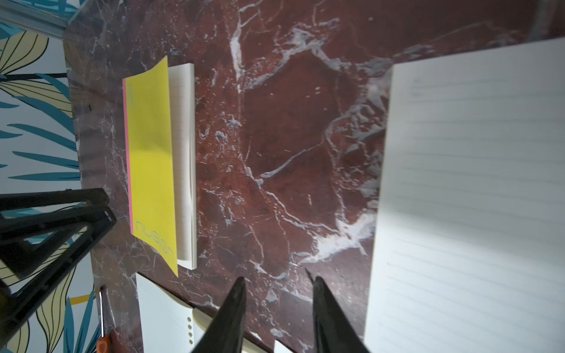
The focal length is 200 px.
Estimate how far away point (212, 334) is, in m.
0.063
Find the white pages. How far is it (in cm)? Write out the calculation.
Position in the image: (184, 152)
Edges: (180, 65), (186, 268)
Apparent size = sqrt((186 - 180)**2 + (268 - 65)**2) = 203 px
Real size ~ 21.8 cm
Distance from the camera = focal length * real size / apparent size = 200 * 21.8 / 203 = 21.5 cm
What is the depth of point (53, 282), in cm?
12.3
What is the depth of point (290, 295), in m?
0.167
